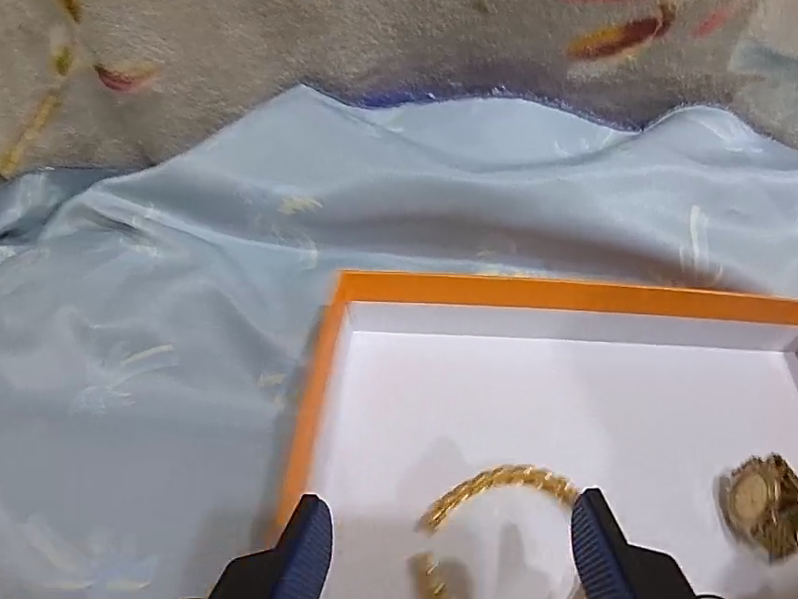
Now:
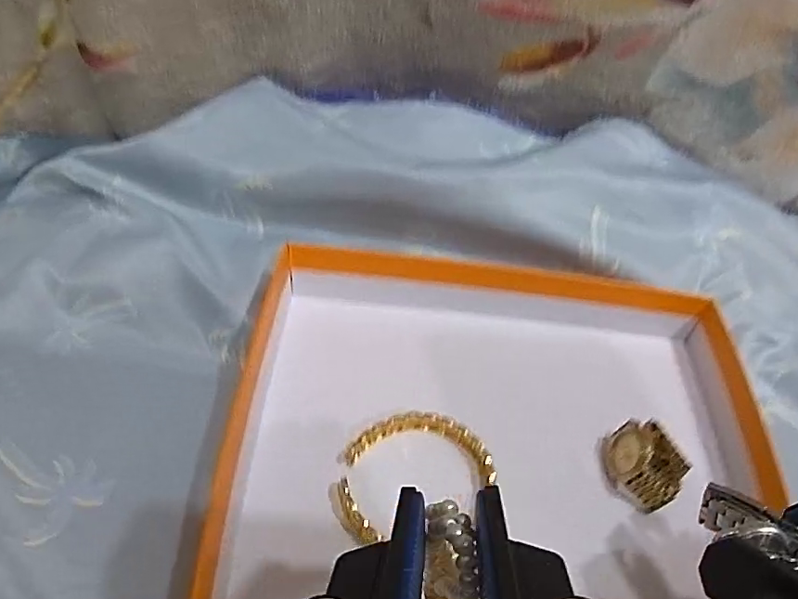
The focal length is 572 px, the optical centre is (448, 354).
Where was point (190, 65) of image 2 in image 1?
[221, 78]
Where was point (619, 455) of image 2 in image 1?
[742, 500]
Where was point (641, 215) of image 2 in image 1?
[742, 212]
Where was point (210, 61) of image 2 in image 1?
[242, 72]
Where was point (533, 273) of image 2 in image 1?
[631, 289]
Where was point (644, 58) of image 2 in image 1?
[723, 35]
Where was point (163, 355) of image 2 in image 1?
[209, 408]
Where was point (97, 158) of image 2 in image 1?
[126, 187]
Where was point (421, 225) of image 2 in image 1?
[497, 239]
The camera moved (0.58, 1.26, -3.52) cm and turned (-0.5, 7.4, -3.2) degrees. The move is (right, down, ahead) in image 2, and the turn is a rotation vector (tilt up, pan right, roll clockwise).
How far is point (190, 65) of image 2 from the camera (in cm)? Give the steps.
In image 1: (221, 78)
Lens distortion: too large to triangulate
Estimated depth ≈ 27.2 cm
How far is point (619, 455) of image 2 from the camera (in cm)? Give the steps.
In image 1: (742, 500)
Lens distortion: too large to triangulate
Estimated depth ≈ 22.0 cm
